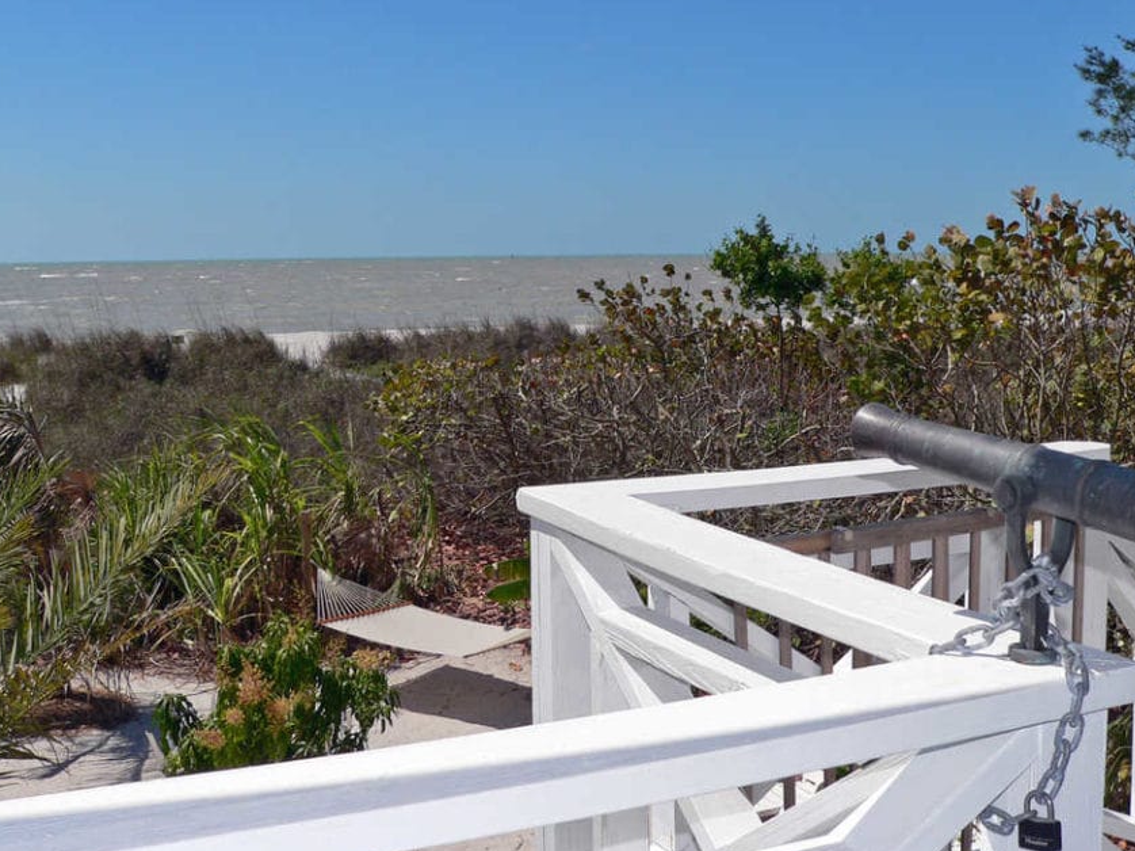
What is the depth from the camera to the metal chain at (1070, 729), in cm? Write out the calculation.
Edges: (995, 600), (1061, 843)
Actual size parallel to the image plane ~ 22.9 cm
Size in the image = sqrt((1061 - 995)**2 + (843 - 600)**2) = 252 px
Focal length ~ 1170 px
Depth = focal length * actual size / size in the image = 1170 * 22.9 / 252 = 106.3 cm
